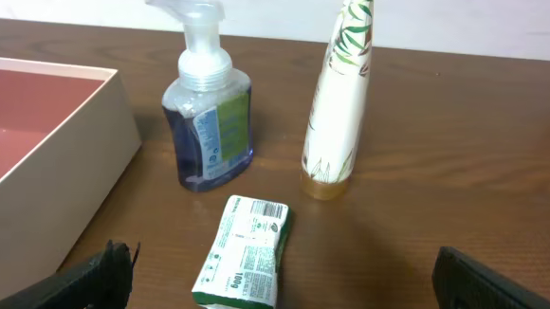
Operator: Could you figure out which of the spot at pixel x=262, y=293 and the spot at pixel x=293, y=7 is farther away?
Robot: the spot at pixel x=293, y=7
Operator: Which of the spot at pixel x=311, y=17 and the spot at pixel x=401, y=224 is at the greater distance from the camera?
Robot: the spot at pixel x=311, y=17
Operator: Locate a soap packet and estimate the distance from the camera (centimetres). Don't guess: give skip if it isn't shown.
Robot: x=244, y=257, 21.6 centimetres
